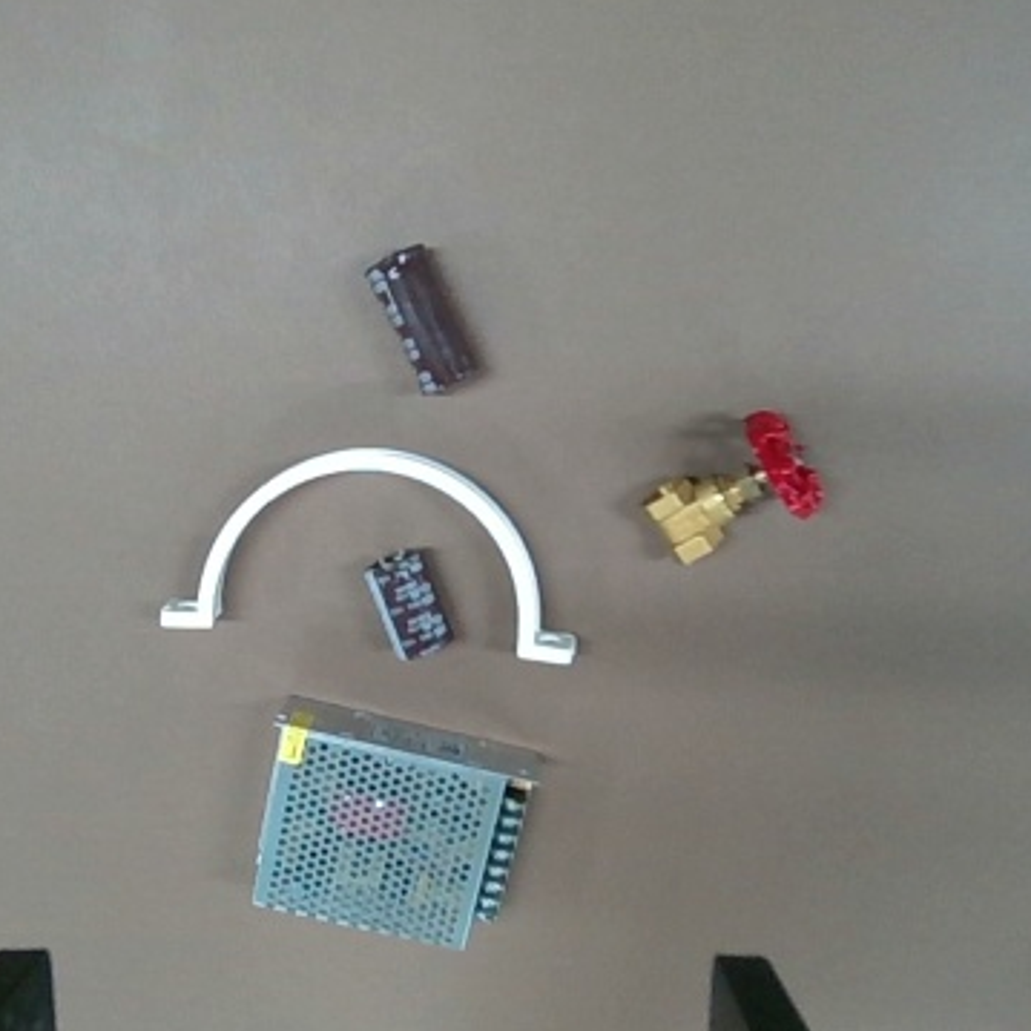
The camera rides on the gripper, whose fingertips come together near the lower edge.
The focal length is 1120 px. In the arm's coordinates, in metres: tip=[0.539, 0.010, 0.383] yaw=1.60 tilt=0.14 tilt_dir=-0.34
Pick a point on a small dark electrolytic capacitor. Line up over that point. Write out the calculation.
Small dark electrolytic capacitor: pixel (406, 282)
Spot straight below the gripper: (471, 547)
Offset right in the picture ≈ -0.025 m
Offset up in the picture ≈ 0.123 m
Picture right, in the arm's axes = (cos(yaw), sin(yaw)) = (cos(1.60), sin(1.60)) = (-0.029, 1.000)
Picture up, in the arm's axes = (-sin(yaw), cos(yaw)) = (-1.000, -0.029)
Move = offset right × picture right + offset up × picture up = -0.025 × (-0.029, 1.000) + 0.123 × (-1.000, -0.029) = (-0.122, -0.029) m
New position = tip + move = (0.539, 0.010) + (-0.122, -0.029) = (0.417, -0.019) m
Distance to move = √((-0.122)² + (-0.029)²) = 0.125 m
Lined up to begin with (within 0.02 m)? 0.125 ≥ 0.02, so no
